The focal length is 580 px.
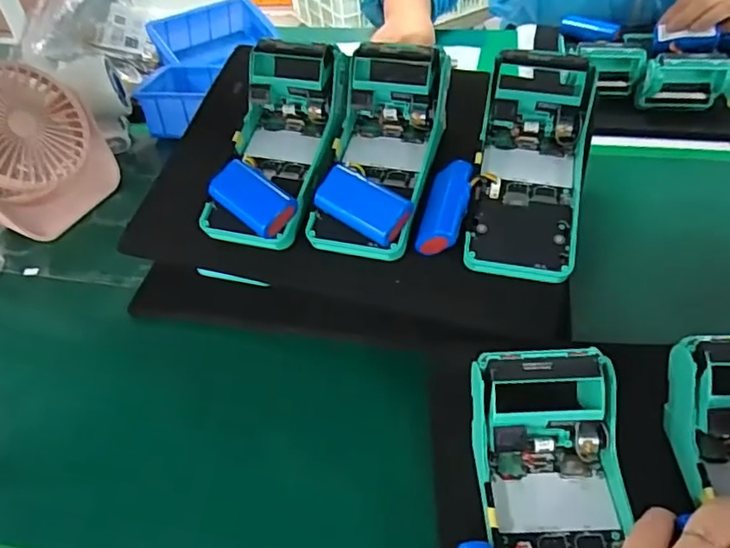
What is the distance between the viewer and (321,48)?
0.453 metres

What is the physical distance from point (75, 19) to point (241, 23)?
0.207m

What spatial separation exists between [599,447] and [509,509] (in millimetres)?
61

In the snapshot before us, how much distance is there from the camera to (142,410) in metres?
0.461

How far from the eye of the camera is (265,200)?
1.382 ft

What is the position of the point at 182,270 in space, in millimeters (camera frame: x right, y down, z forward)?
(-153, -3, 484)

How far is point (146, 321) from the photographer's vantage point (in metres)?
0.476

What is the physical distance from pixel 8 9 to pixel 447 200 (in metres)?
0.578

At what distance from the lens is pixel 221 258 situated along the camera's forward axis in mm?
484

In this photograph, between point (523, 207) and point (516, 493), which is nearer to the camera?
point (516, 493)

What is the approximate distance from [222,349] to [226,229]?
0.109 meters

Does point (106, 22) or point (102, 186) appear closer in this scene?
point (102, 186)

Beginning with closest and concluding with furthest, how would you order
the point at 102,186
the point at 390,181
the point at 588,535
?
the point at 588,535 → the point at 390,181 → the point at 102,186

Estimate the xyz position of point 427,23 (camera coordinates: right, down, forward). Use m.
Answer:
(0.078, -0.313, 0.721)

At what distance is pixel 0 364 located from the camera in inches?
17.57

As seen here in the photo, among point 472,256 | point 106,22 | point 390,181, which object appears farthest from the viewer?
point 106,22

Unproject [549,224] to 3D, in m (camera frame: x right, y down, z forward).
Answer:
(0.129, -0.035, 0.404)

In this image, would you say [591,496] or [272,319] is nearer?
[591,496]

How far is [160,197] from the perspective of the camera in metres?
0.488

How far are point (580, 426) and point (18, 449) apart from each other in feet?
1.250

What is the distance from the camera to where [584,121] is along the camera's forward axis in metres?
0.423

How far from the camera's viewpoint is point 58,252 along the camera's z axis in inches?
21.24

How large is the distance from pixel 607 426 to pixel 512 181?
18.9 centimetres
